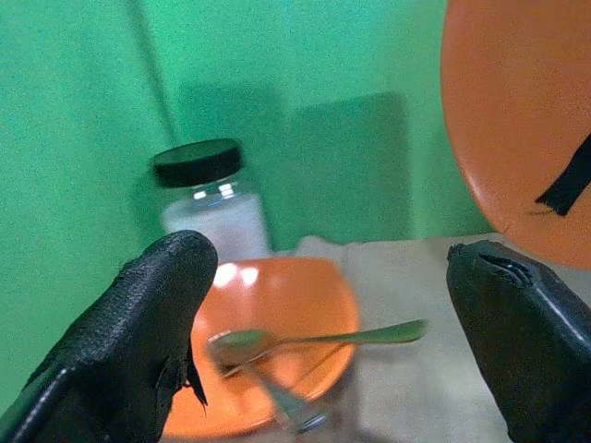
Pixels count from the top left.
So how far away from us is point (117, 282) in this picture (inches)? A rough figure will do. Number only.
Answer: 3
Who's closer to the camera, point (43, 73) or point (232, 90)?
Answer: point (43, 73)
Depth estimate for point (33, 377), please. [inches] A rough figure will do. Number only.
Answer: 2
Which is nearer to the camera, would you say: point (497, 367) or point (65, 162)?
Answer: point (497, 367)
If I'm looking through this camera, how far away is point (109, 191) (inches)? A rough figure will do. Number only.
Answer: 16
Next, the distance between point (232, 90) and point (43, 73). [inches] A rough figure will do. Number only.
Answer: 7
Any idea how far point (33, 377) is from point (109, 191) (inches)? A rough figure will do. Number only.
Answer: 15
